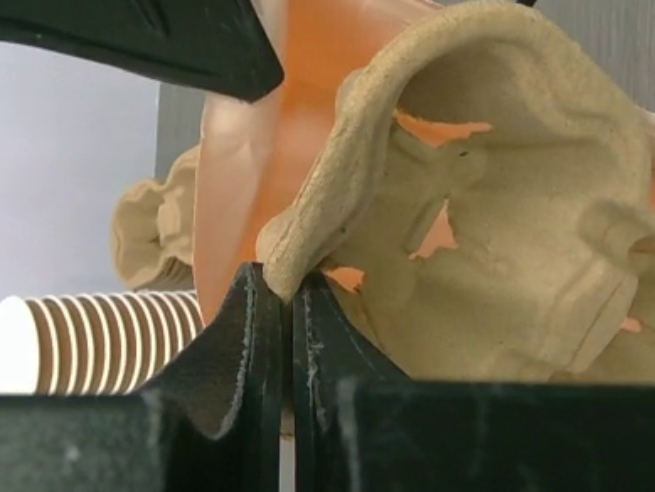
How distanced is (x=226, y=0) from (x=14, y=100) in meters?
0.626

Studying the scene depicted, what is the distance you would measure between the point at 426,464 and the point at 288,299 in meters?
0.089

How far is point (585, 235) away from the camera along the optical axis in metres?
0.170

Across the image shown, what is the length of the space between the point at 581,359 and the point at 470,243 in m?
0.044

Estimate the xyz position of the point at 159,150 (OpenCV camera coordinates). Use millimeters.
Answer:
(-213, -120, 819)

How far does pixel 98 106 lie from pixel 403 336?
688 millimetres

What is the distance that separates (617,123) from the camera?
6.00 inches

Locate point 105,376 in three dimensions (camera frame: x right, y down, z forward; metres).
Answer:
(-0.168, 0.098, 0.501)

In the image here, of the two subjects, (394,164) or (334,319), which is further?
(394,164)

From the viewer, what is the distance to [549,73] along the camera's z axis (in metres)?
0.139

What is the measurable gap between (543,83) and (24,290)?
0.701m

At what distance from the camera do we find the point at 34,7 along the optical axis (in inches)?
5.52

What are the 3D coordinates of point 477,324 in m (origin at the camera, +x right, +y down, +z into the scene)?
(0.039, 0.020, 0.176)

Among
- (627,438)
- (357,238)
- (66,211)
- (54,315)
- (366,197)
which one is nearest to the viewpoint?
(627,438)

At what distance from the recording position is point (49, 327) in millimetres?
474

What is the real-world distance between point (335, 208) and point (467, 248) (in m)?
0.062

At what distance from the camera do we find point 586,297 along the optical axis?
0.171 m

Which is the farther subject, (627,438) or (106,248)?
(106,248)

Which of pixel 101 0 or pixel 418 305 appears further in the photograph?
pixel 418 305

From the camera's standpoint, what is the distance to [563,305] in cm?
17.0

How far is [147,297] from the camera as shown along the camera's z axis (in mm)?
557

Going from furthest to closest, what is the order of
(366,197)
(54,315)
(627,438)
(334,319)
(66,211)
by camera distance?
(66,211) → (54,315) → (366,197) → (334,319) → (627,438)

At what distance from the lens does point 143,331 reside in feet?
1.732
